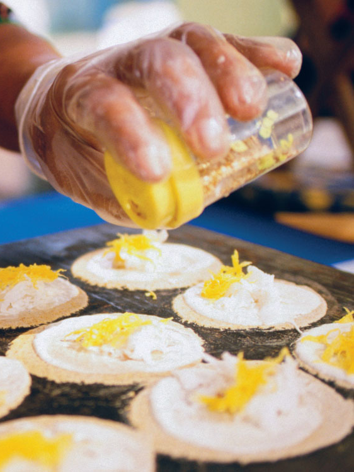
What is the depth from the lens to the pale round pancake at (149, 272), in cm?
56.0
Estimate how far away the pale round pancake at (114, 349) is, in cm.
46.6
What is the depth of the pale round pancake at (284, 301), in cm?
50.3
